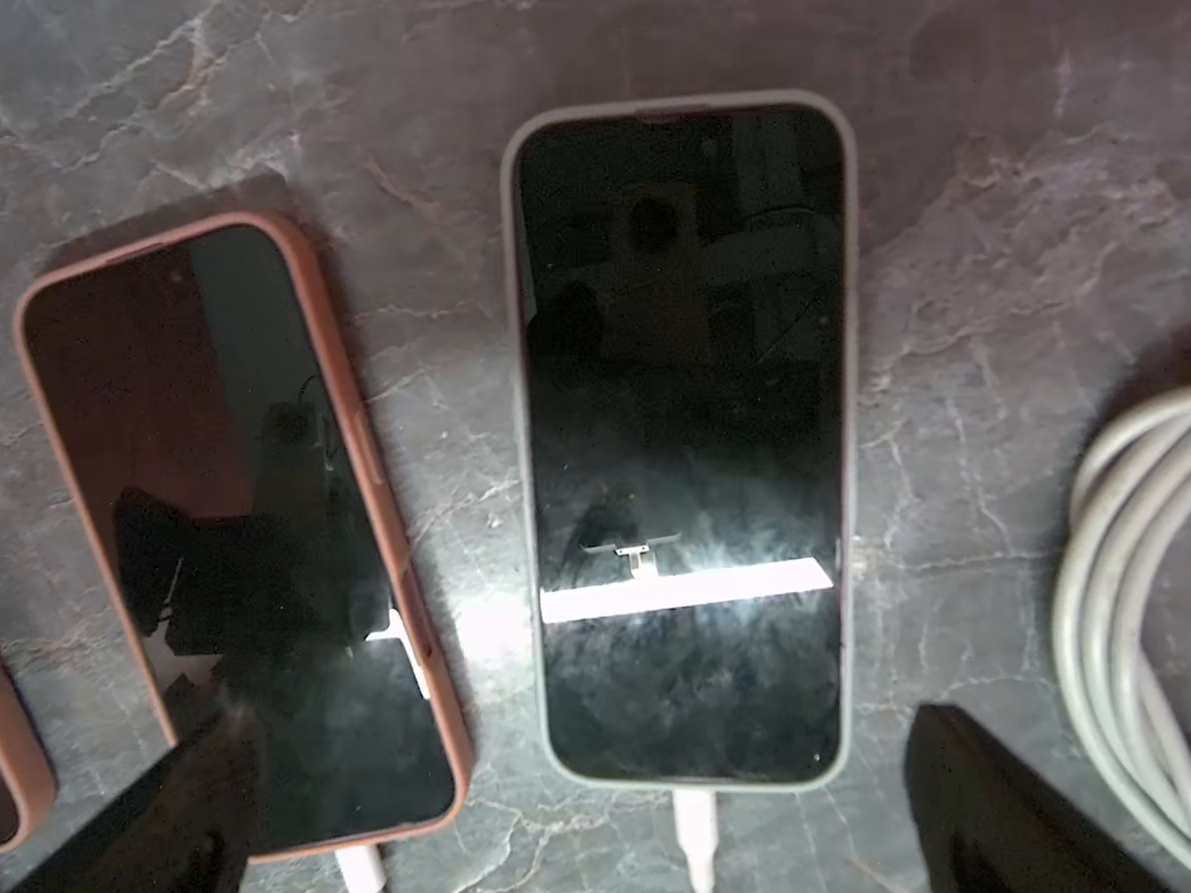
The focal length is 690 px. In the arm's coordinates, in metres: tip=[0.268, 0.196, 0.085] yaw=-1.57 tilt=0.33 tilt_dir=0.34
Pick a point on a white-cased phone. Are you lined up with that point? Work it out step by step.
White-cased phone: pixel (684, 438)
Spot straight below the gripper: (609, 547)
Offset right in the image ~ 0.016 m
Offset up in the image ~ 0.025 m
Image right, in the arm's axes = (cos(yaw), sin(yaw)) = (cos(-1.57), sin(-1.57)) = (0.001, -1.000)
Image up, in the arm's axes = (-sin(yaw), cos(yaw)) = (1.000, 0.001)
Move = offset right * image right + offset up * image up = 0.016 * (0.001, -1.000) + 0.025 * (1.000, 0.001) = (0.025, -0.016) m
New position = tip + move = (0.268, 0.196) + (0.025, -0.016) = (0.293, 0.180) m
Length of the move = sqrt(0.025**2 + (-0.016)**2) = 0.030 m
Lined up (within 0.02 m)? 0.030 >= 0.02, so no
